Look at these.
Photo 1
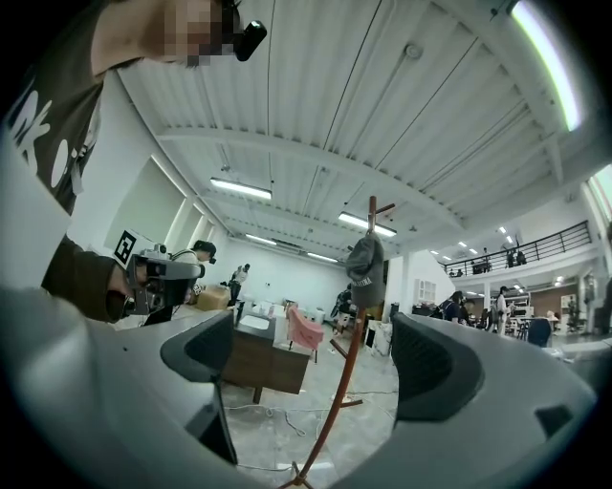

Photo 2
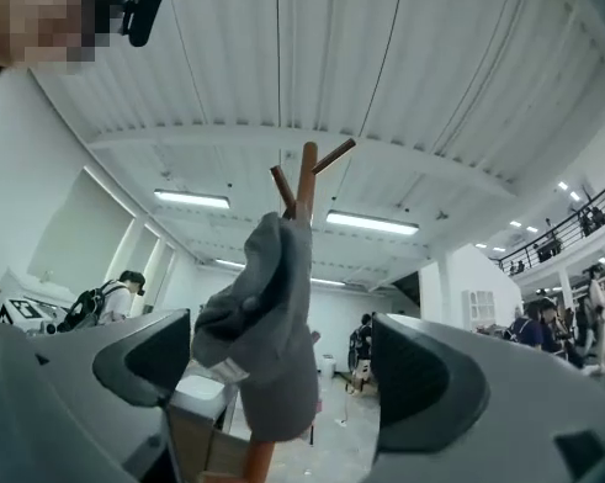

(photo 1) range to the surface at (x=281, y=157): 188 cm
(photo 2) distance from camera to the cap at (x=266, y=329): 16 cm
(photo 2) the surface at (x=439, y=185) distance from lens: 191 cm
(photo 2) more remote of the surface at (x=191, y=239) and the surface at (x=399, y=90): the surface at (x=191, y=239)
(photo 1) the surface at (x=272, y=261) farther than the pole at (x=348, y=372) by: 459 cm
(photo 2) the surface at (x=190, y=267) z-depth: 467 cm
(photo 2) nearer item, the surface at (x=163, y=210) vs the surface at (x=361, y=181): the surface at (x=361, y=181)
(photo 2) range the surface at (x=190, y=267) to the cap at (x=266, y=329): 552 cm
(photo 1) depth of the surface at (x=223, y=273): 470 cm
